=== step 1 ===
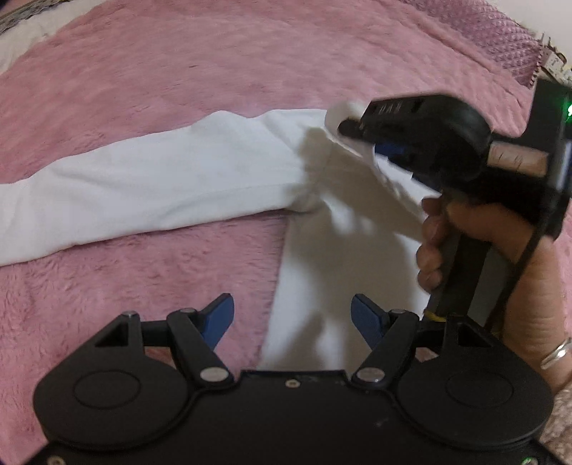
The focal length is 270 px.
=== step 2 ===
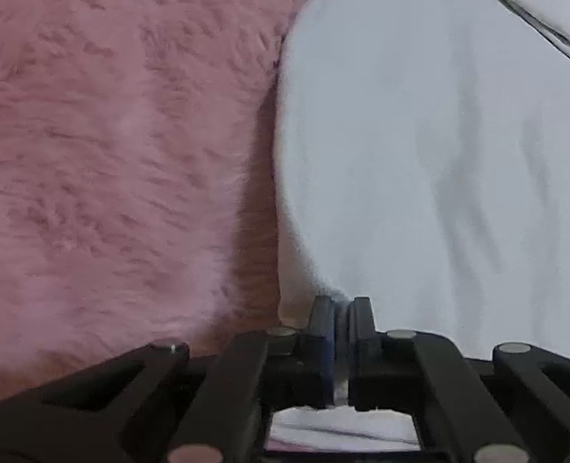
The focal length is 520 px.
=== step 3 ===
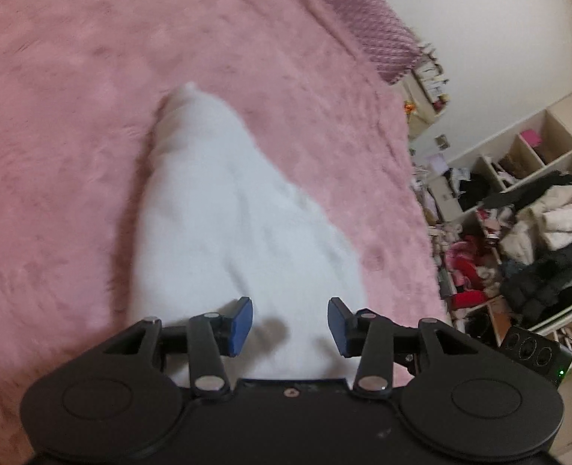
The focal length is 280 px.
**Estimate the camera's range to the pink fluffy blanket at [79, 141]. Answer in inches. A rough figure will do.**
6

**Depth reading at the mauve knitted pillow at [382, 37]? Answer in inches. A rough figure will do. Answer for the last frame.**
45

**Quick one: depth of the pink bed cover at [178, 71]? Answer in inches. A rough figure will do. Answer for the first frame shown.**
14

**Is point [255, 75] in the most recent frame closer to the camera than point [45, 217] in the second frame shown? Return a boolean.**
false

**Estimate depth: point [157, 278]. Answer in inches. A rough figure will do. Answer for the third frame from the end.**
7

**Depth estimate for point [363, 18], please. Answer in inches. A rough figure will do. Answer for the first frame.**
28

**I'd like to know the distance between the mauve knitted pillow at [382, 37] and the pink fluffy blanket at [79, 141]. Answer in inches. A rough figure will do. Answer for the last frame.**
60

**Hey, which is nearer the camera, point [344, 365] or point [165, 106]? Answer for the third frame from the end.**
point [344, 365]

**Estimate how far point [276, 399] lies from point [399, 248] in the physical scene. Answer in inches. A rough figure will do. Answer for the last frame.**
23

